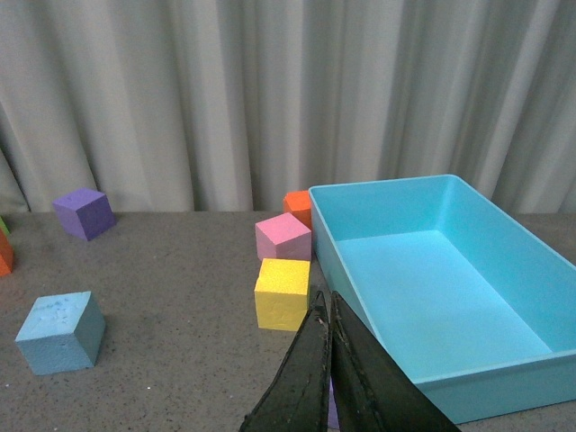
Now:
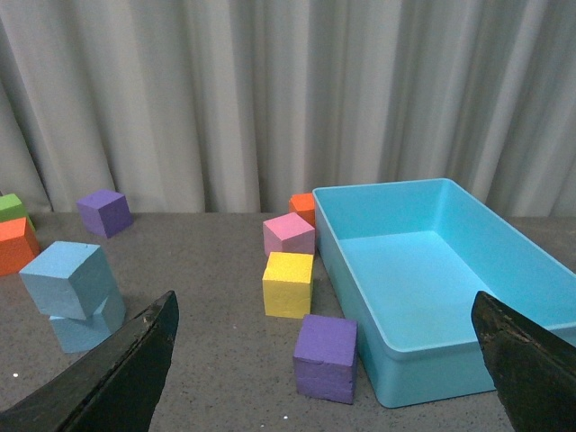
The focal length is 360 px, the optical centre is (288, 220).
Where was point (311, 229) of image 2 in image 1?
[307, 231]
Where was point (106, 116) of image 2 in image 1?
[84, 109]
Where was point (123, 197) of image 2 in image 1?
[104, 196]
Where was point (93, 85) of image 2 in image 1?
[67, 75]
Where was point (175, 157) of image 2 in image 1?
[159, 153]
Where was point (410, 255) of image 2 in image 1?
[414, 257]
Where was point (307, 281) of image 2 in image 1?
[303, 292]
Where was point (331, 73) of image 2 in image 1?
[328, 60]
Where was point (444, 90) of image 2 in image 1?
[449, 78]
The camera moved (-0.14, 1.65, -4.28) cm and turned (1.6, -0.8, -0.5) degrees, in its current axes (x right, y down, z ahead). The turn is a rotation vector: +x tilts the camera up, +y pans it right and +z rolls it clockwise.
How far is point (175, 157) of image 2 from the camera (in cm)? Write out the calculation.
Match in image 1: (159, 153)
Lens distortion: small
With the camera's turn undone = (159, 153) rotated by (-1.6, 0.8, 0.5) degrees = (166, 163)
Shift in x = 166 - 175 = -9 px, too small to triangulate
Depth by eye ≈ 65.2 cm
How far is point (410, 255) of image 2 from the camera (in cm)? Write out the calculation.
Match in image 1: (414, 257)
Lens distortion: small
With the camera's turn undone = (414, 257) rotated by (-1.6, 0.8, 0.5) degrees = (420, 269)
Shift in y = 269 - 255 = 14 px
Pixels from centre = 269 - 220 = 49 px
Depth = (focal length * move down - pixels from centre * move ahead) / shift = (360 * 1.65 - 49 * (-4.28)) / 14 = (594 - (-209.72)) / 14 = 803.72 / 14 = 57.4 cm
